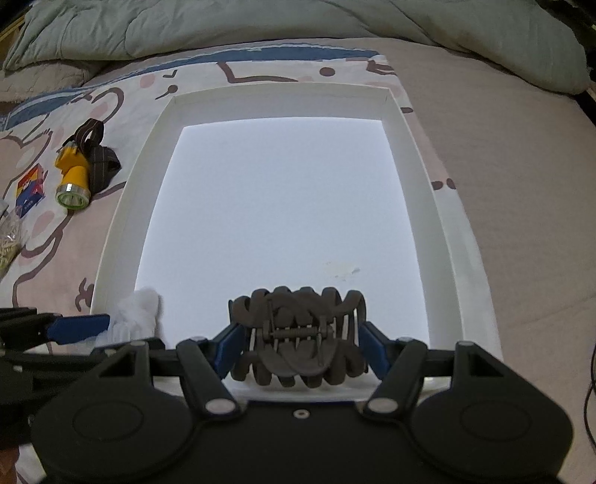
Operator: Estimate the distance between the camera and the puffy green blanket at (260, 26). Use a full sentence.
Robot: By my estimate, the puffy green blanket at (260, 26) is 424 millimeters from the camera.
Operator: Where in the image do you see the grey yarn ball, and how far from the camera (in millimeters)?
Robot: There isn't a grey yarn ball in this view.
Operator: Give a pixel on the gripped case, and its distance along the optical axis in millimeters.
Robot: I'd need a view that shows the gripped case, and this one doesn't.
